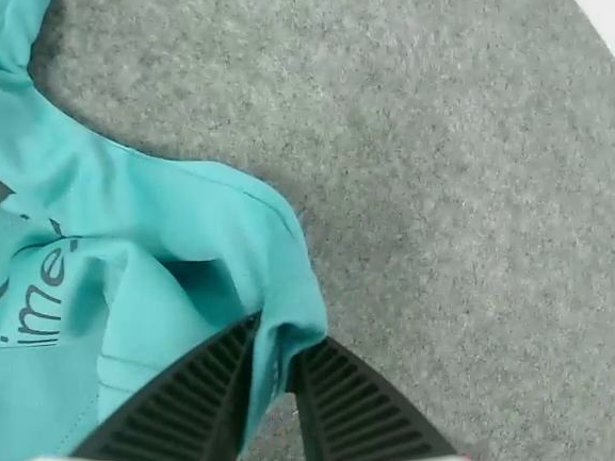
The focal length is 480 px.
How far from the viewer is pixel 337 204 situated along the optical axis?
244 millimetres

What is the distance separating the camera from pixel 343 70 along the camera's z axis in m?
0.24

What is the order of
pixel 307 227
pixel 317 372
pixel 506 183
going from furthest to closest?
pixel 506 183, pixel 307 227, pixel 317 372

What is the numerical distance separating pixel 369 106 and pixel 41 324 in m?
0.18

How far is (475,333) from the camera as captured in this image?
28.8 cm

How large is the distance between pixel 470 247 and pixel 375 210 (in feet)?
0.23

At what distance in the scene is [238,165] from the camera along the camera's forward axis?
0.22 m

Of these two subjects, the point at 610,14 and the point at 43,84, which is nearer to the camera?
the point at 43,84

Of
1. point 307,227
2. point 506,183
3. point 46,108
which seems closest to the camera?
point 46,108

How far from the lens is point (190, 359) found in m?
0.11

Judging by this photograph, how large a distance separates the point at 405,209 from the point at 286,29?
11.0 centimetres

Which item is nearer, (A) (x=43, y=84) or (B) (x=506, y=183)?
(A) (x=43, y=84)

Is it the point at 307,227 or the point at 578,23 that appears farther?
the point at 578,23

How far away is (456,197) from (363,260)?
0.07m

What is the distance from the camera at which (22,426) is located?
162 mm

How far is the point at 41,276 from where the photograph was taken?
160mm

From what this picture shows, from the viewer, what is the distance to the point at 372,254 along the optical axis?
0.834 feet

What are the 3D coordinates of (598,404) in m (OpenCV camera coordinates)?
(0.206, 0.123, 0.339)

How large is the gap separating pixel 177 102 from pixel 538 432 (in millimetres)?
300

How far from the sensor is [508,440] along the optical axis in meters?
0.30

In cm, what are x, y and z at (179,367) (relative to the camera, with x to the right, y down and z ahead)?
(-2.7, 3.0, 10.3)

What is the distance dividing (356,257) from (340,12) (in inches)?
4.87

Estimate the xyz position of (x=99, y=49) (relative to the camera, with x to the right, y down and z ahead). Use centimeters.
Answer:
(-8.3, -7.3, 19.5)
